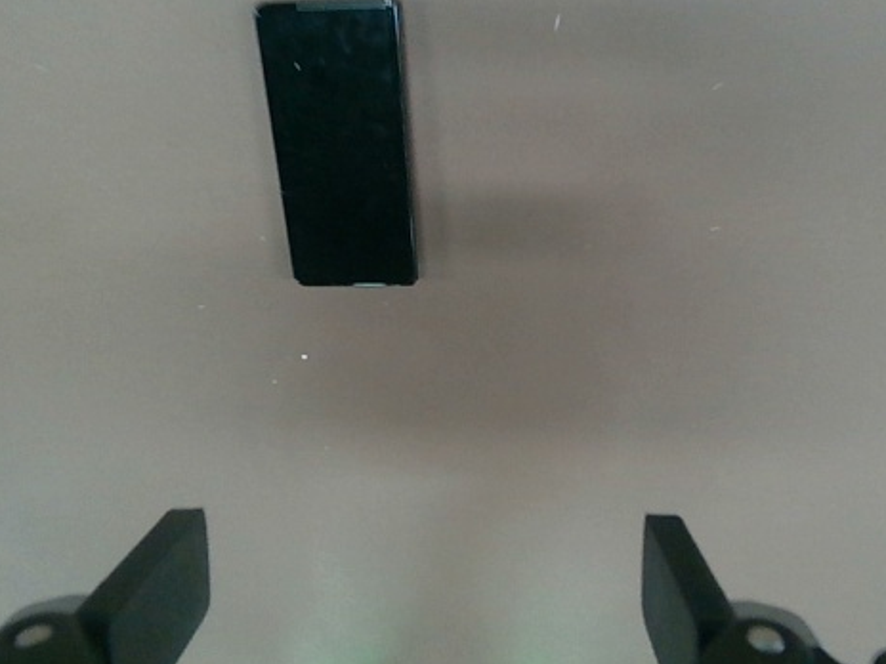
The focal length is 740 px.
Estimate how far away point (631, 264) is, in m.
0.432
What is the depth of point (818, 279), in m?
0.432
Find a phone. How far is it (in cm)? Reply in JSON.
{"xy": [331, 50], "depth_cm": 37.4}
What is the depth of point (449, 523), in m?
0.526
